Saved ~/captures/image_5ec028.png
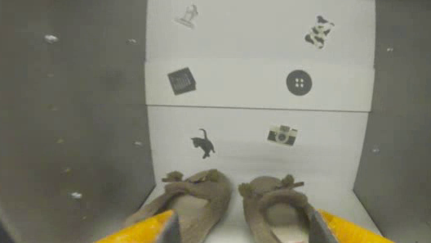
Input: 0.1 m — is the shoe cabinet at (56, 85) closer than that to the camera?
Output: no
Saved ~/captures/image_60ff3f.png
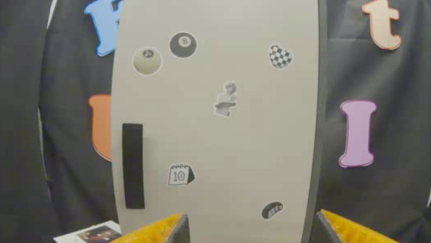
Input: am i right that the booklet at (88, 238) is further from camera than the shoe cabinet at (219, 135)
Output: yes
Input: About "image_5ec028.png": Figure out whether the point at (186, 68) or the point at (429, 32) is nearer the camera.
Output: point at (429, 32)
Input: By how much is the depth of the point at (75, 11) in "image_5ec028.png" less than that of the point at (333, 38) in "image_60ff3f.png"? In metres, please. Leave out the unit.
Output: 0.748
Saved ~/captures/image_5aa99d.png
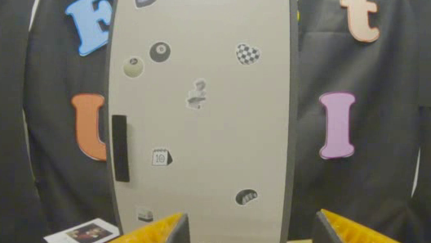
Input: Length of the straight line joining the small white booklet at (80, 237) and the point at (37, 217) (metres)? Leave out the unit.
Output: 0.484
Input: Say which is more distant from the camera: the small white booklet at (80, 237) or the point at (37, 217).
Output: point at (37, 217)
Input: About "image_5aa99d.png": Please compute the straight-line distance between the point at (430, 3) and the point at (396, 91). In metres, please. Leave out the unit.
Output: 0.534
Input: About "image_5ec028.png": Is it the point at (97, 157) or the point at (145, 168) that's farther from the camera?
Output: point at (145, 168)
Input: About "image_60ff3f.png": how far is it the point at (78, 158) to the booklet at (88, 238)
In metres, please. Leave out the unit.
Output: 0.434
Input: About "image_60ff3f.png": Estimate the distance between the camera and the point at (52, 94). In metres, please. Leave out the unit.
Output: 1.050
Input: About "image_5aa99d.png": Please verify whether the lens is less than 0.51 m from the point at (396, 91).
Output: no
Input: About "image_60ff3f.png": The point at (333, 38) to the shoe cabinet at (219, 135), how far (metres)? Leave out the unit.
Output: 0.846
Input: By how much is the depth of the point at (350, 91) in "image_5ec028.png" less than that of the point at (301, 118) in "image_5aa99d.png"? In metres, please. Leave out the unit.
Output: 0.642
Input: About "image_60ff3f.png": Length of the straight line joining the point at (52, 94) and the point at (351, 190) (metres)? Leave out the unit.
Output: 1.371
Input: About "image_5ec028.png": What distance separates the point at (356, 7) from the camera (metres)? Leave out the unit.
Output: 0.327
